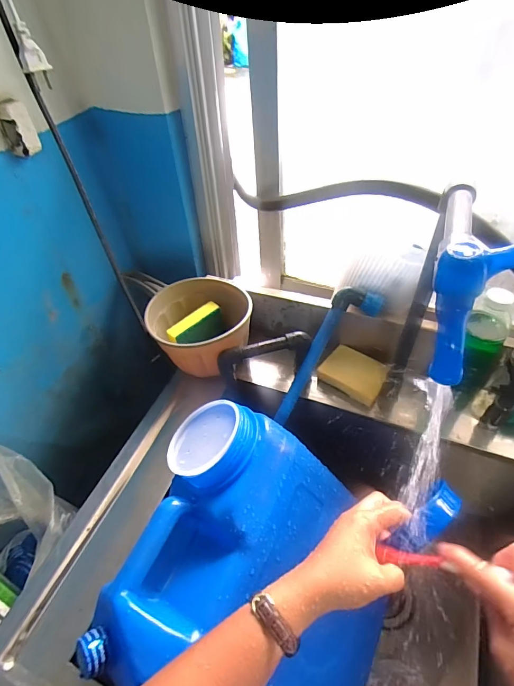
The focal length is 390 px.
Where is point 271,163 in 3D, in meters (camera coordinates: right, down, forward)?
(0.024, -0.302, 0.655)

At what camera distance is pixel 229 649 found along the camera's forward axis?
303 mm

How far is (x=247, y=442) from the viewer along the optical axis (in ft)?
1.532

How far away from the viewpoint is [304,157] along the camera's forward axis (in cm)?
64.8

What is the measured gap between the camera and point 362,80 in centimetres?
56.1

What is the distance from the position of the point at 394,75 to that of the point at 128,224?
18.88 inches

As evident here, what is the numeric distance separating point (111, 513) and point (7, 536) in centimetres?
24.8

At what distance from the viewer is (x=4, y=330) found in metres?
0.578

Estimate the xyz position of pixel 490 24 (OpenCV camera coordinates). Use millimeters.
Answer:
(277, -376, 461)

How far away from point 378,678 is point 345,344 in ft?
1.871

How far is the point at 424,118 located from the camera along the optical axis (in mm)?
557

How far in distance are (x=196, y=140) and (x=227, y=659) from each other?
24.90 inches

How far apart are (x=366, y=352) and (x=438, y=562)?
374 millimetres

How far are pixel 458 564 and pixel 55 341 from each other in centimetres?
62.5

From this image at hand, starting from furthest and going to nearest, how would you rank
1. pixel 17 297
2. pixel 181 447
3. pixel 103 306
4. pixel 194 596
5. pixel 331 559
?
pixel 103 306 > pixel 17 297 > pixel 181 447 > pixel 194 596 > pixel 331 559

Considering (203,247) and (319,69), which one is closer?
(319,69)

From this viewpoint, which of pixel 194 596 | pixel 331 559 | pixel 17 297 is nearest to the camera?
pixel 331 559

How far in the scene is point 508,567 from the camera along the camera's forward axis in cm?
33.5

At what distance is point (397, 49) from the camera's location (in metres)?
0.524

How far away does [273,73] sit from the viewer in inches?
22.27

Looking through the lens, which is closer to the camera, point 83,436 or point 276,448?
point 276,448

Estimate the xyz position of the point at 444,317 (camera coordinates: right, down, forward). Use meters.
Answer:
(0.122, -0.016, 0.253)

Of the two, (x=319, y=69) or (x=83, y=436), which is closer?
(x=319, y=69)
